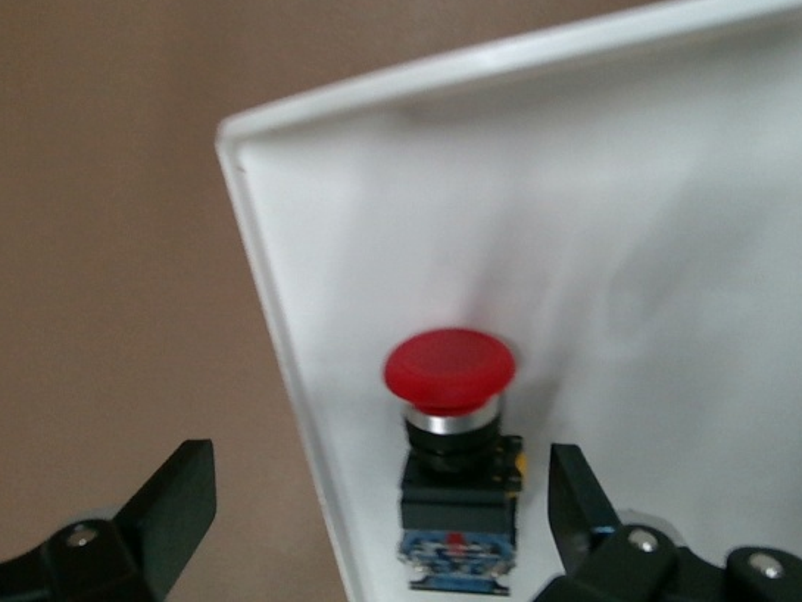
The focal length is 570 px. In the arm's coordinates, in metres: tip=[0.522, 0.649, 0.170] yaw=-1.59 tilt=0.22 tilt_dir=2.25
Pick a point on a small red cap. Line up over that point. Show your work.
Small red cap: pixel (445, 373)
Going straight down, the gripper lands at: (400, 420)
Gap right in the image ~ 0.015 m
Gap up in the image ~ 0.018 m
Image right, in the arm's axes = (cos(yaw), sin(yaw)) = (cos(-1.59), sin(-1.59)) = (-0.019, -1.000)
Image up, in the arm's axes = (-sin(yaw), cos(yaw)) = (1.000, -0.019)
Move = gap right * image right + gap up * image up = 0.015 * (-0.019, -1.000) + 0.018 * (1.000, -0.019) = (0.018, -0.015) m
New position = tip + move = (0.522, 0.649) + (0.018, -0.015) = (0.540, 0.634) m
Distance to move = sqrt(0.018**2 + (-0.015)**2) = 0.023 m
Lined up to begin with (within 0.02 m)? 0.023 >= 0.02, so no
